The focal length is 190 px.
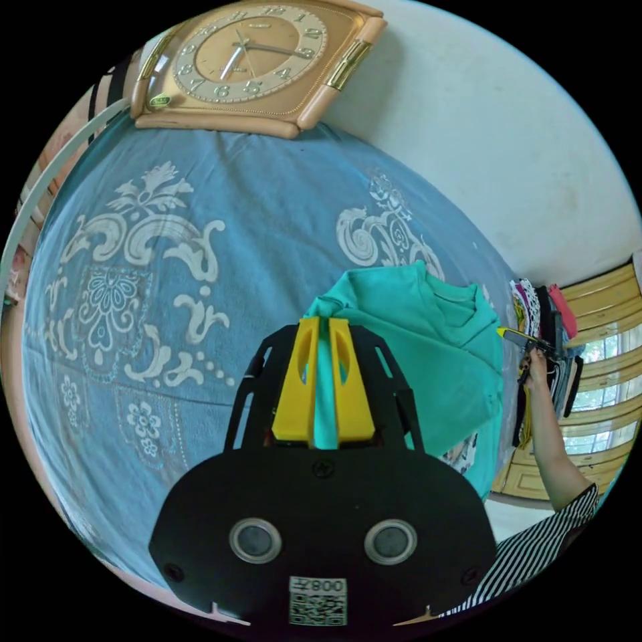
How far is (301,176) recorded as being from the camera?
0.259 metres

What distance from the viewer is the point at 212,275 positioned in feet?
0.619

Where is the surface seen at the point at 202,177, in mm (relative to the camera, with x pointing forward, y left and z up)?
(190, 180, 220)

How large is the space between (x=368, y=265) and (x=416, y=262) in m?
0.113

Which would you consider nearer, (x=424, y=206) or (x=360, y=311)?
(x=360, y=311)

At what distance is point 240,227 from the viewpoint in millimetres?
208

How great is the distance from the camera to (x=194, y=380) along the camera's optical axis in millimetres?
165

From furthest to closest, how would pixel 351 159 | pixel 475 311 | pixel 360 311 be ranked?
pixel 475 311
pixel 351 159
pixel 360 311

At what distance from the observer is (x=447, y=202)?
0.493 metres

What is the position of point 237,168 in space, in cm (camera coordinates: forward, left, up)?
(21.4, 13.8, 24.9)

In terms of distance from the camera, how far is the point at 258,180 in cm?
22.7

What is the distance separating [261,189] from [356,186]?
190 millimetres

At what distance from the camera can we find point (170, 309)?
0.164 meters

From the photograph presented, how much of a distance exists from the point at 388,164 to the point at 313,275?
0.440 m

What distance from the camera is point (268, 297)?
21.2cm

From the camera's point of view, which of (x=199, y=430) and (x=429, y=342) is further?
(x=429, y=342)

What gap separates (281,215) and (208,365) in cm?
21.5

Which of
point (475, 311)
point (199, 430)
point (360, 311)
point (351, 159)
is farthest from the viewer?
point (475, 311)

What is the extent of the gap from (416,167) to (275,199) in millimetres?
524

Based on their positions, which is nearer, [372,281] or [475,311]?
[372,281]

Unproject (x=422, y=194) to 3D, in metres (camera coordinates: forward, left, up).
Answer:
(0.415, -0.281, 0.377)

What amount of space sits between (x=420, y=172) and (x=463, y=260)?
320 millimetres

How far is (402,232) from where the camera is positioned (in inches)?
13.28
